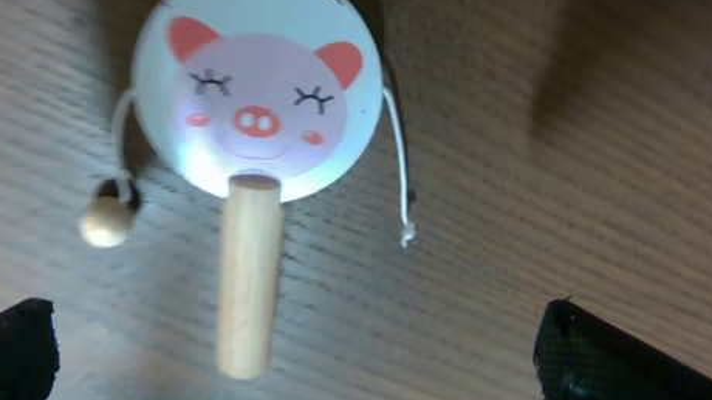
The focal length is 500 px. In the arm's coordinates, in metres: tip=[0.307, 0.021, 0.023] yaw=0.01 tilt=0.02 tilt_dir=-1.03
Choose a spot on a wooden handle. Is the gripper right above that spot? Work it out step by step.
Wooden handle: at (251, 211)
Spot straight below the gripper: (283, 247)
Offset right in the picture ≈ -0.007 m
Offset up in the picture ≈ 0.011 m
Picture right, in the arm's axes = (cos(yaw), sin(yaw)) = (cos(0.01), sin(0.01)) = (1.000, 0.010)
Picture up, in the arm's axes = (-sin(yaw), cos(yaw)) = (-0.010, 1.000)
Move = offset right * picture right + offset up * picture up = -0.007 * (1.000, 0.010) + 0.011 * (-0.010, 1.000) = (-0.007, 0.011) m
Target = tip + move = (0.307, 0.021) + (-0.007, 0.011) = (0.300, 0.032) m
Length of the move = sqrt((-0.007)^2 + 0.011^2) = 0.013 m
Lined up (within 0.02 m)? 0.013 < 0.02, so yes
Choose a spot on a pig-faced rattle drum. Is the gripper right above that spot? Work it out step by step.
Pig-faced rattle drum: at (259, 92)
Spot straight below the gripper: (283, 247)
Offset right in the picture ≈ -0.005 m
Offset up in the picture ≈ 0.037 m
Picture right, in the arm's axes = (cos(yaw), sin(yaw)) = (cos(0.01), sin(0.01)) = (1.000, 0.010)
Picture up, in the arm's axes = (-sin(yaw), cos(yaw)) = (-0.010, 1.000)
Move = offset right * picture right + offset up * picture up = -0.005 * (1.000, 0.010) + 0.037 * (-0.010, 1.000) = (-0.005, 0.037) m
Target = tip + move = (0.307, 0.021) + (-0.005, 0.037) = (0.302, 0.058) m
Length of the move = sqrt((-0.005)^2 + 0.037^2) = 0.037 m
Lined up (within 0.02 m)? 0.037 >= 0.02, so no
